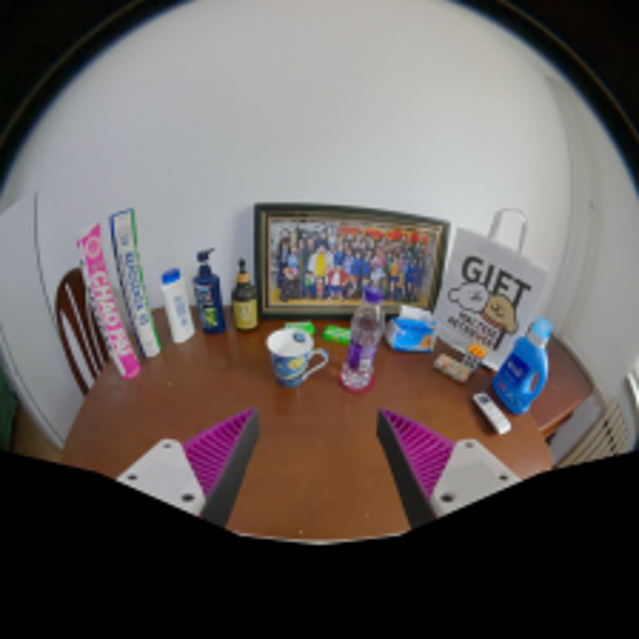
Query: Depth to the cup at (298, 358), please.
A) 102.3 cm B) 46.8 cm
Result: B
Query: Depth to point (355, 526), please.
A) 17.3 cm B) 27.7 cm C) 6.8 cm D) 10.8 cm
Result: B
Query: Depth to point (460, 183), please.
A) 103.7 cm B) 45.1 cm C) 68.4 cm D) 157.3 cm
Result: C
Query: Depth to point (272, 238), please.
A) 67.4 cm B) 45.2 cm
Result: A
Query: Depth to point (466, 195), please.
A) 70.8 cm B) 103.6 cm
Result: A
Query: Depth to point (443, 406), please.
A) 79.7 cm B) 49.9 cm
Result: B
